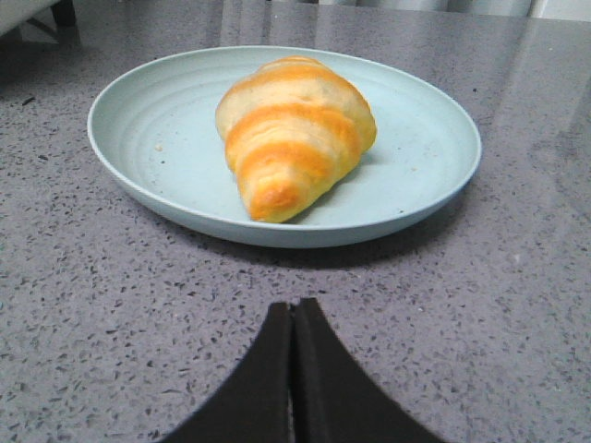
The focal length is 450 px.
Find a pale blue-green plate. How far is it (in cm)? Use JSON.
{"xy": [138, 138], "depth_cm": 25.1}
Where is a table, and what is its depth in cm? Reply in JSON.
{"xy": [518, 304], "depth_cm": 18.4}
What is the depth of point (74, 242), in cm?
19.3
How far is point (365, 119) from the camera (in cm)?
23.0
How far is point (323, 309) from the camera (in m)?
0.174
